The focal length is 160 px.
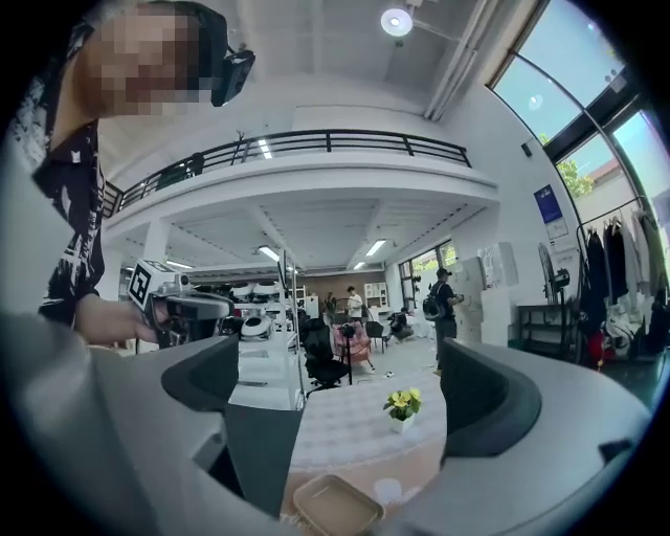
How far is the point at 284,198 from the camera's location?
194.8cm

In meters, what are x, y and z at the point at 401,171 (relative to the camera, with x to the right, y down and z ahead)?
(0.923, -1.295, 1.906)

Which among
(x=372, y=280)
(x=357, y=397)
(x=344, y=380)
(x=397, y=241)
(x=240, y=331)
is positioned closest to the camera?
(x=357, y=397)

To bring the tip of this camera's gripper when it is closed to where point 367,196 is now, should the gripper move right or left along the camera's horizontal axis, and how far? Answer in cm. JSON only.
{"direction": "right", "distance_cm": 46.1}

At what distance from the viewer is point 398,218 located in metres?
3.32

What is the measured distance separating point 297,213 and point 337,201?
2.581 feet

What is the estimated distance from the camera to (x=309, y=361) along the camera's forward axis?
7.246ft

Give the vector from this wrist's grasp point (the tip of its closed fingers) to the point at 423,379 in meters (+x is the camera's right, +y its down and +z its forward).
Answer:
(0.478, 0.555, 0.560)

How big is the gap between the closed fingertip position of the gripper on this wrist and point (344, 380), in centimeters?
321.5

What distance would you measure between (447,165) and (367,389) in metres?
2.90

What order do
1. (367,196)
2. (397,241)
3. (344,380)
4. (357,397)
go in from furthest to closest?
(397,241) > (344,380) > (367,196) > (357,397)

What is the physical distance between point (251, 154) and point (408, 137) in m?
2.79

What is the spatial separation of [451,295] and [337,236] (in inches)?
114.15

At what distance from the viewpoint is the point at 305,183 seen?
1.84 meters

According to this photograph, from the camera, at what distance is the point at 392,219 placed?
334.1 centimetres

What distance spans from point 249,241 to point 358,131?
139.06 inches

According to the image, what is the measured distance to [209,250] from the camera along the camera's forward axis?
13.199ft

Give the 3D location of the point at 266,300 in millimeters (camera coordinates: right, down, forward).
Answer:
(-759, 403, 1662)

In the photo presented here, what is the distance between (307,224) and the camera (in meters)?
3.33

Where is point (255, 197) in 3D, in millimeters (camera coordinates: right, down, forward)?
(-1022, -879, 1847)

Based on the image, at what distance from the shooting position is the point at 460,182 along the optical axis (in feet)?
6.35

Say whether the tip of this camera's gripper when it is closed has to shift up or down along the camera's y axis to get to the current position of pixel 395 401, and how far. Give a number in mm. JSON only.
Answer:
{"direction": "down", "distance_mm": 372}

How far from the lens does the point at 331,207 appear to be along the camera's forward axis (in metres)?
2.79

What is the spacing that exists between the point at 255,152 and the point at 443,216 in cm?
413.0

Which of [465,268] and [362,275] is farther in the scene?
[362,275]

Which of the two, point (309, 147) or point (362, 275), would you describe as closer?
point (309, 147)

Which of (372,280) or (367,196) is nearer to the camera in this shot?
(367,196)
